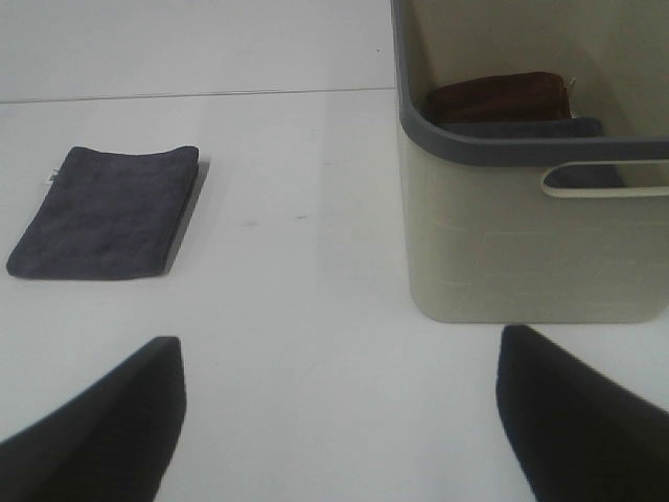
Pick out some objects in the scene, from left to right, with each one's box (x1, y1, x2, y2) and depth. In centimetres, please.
1. dark gray folded cloth: [6, 146, 199, 280]; 53.6 cm
2. beige plastic bin: [392, 0, 669, 322]; 36.0 cm
3. brown folded cloth: [423, 72, 571, 123]; 61.4 cm

